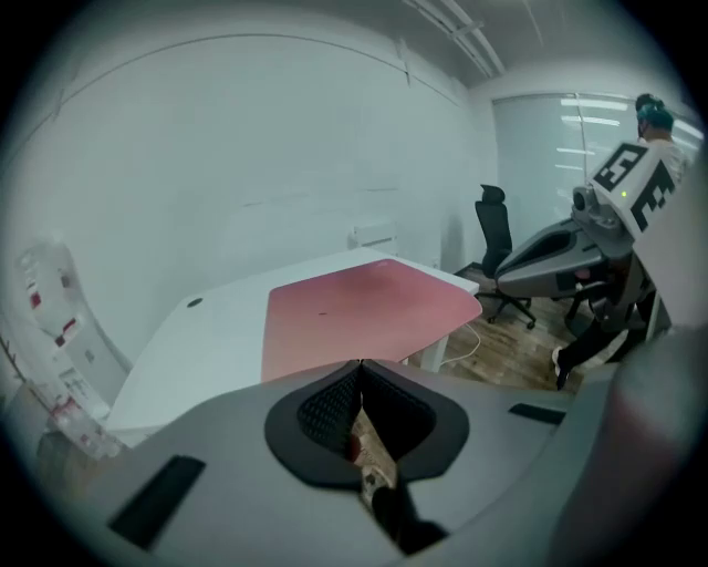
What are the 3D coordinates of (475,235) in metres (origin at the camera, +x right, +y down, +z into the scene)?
(1.500, -0.581, 1.788)

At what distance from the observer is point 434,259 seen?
4.765ft

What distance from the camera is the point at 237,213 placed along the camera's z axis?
0.628 m

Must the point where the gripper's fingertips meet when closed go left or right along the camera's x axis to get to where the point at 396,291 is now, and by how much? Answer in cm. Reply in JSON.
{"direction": "right", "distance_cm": 8.8}

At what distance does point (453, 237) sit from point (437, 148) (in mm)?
842

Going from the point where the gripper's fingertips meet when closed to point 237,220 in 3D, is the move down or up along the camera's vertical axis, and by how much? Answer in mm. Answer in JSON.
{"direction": "up", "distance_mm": 328}

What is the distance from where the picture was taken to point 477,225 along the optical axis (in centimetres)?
176.1

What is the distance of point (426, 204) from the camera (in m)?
1.200

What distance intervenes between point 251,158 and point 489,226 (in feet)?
5.245

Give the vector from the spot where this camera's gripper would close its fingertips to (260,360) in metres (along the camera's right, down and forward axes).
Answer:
(-0.164, 0.077, 0.129)

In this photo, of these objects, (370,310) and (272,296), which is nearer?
(370,310)

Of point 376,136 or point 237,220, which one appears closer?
point 237,220

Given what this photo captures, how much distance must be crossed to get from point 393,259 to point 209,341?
578 millimetres

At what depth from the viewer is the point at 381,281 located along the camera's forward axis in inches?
17.05

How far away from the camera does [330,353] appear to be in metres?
0.237

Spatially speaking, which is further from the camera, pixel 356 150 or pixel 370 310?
pixel 356 150

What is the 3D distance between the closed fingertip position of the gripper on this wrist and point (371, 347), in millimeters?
139

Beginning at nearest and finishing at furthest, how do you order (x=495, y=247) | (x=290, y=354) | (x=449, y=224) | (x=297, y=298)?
(x=290, y=354) < (x=297, y=298) < (x=495, y=247) < (x=449, y=224)

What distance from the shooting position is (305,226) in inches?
32.04

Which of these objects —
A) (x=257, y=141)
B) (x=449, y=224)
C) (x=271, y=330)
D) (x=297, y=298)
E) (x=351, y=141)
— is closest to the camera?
(x=271, y=330)

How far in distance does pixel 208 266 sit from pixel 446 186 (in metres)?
1.804

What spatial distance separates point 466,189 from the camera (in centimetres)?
144.4

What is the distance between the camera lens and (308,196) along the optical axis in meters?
0.770

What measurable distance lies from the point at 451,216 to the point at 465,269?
2.671ft

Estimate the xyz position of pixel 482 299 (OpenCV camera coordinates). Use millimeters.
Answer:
(1267, 178, 1417)

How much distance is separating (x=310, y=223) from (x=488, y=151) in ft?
6.826

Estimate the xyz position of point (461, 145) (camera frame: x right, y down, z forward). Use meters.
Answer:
(1.067, -1.363, 1.221)
